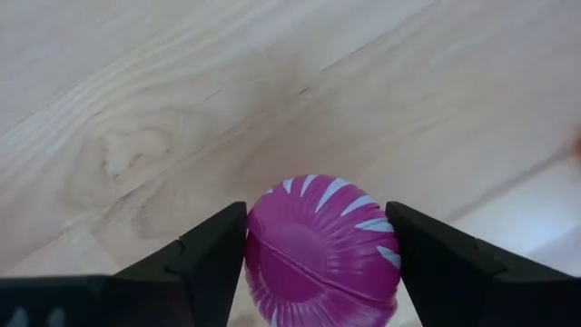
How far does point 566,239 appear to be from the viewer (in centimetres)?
15.7

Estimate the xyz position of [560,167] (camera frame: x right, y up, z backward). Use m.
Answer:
(0.134, -0.001, -0.145)

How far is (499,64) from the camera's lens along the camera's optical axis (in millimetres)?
129

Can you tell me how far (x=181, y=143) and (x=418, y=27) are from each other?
0.367ft

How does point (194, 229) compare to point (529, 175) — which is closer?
point (194, 229)

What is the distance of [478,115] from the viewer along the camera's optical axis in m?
0.135

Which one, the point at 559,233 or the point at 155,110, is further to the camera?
the point at 559,233

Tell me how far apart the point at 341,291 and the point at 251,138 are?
73mm

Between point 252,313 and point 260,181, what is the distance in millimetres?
72

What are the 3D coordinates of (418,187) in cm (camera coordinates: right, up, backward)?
(6.1, -1.0, -14.1)

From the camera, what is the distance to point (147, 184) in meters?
0.129

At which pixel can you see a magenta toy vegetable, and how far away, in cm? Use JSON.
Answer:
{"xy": [323, 249], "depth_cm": 8.5}

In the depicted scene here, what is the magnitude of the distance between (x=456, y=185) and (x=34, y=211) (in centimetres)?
19.4

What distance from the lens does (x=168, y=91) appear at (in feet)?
0.392

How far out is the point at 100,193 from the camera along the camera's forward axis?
128mm

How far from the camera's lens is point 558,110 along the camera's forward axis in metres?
0.137

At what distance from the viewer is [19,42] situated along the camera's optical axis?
0.110 metres
